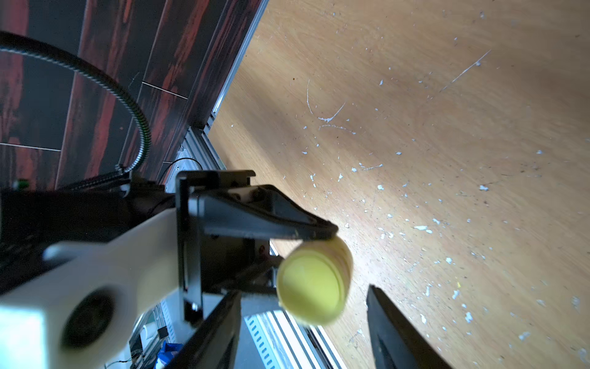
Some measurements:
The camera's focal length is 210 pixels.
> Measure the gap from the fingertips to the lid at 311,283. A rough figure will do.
1 cm
